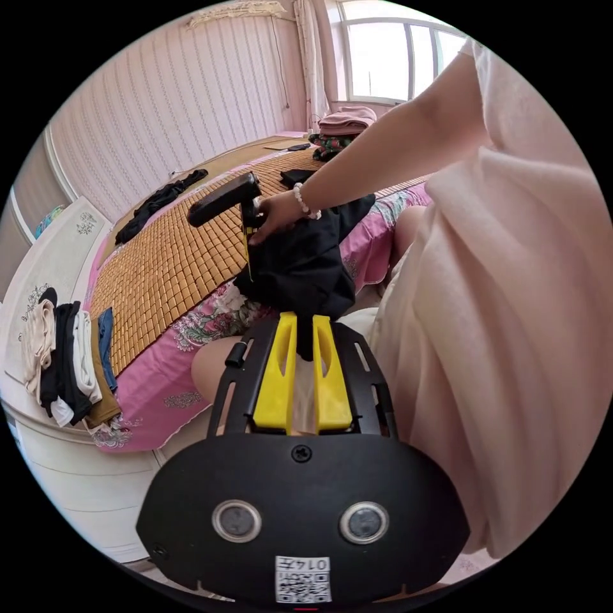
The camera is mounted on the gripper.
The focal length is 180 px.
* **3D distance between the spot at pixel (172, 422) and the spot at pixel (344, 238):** 960 millimetres
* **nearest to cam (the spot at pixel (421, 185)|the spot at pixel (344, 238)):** the spot at pixel (344, 238)
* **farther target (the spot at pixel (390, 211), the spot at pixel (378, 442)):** the spot at pixel (390, 211)
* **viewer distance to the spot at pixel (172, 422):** 537 millimetres
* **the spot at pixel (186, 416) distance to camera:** 584 millimetres
